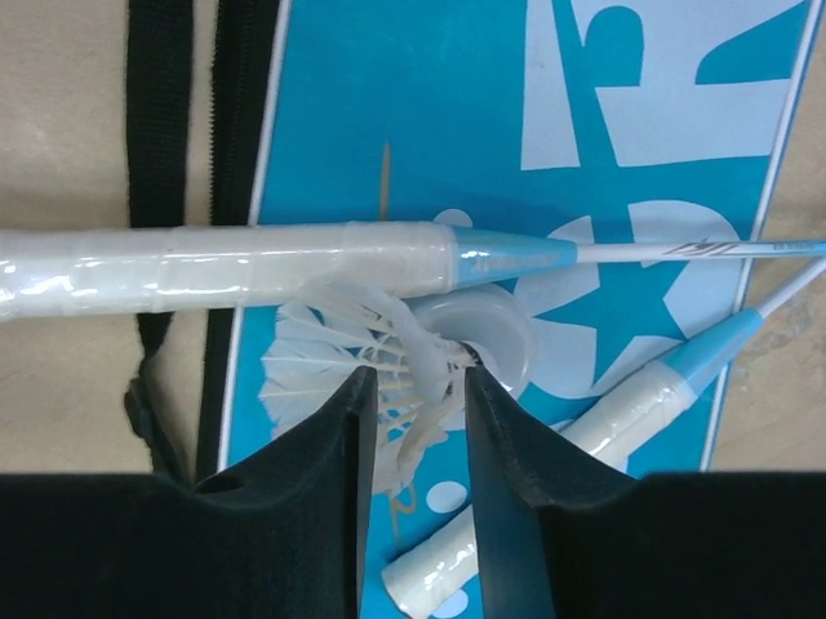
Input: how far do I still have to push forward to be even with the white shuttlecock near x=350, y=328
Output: In the pointing direction, the distance still to close between the jaws and the white shuttlecock near x=350, y=328 is 2.8 centimetres.
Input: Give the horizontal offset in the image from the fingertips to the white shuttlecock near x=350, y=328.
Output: The side offset from the fingertips to the white shuttlecock near x=350, y=328 works out to 2.3 centimetres left.
